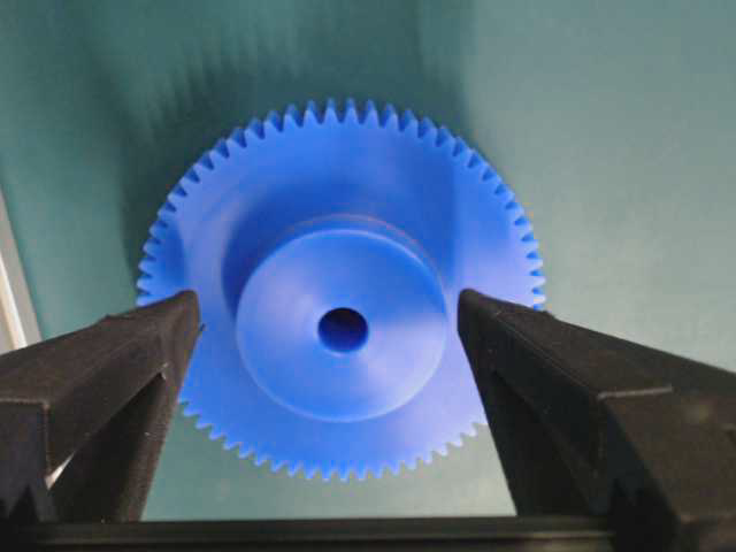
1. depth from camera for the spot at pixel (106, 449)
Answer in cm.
Roughly 13.5 cm.
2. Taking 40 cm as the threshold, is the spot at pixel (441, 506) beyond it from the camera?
no
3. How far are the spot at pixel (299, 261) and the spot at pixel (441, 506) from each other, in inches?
About 4.2 in, straight-line.
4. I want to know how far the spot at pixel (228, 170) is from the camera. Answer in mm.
Close to 181 mm.
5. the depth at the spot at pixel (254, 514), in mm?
About 240 mm.
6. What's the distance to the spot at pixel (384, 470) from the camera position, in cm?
It's 23.2 cm away.
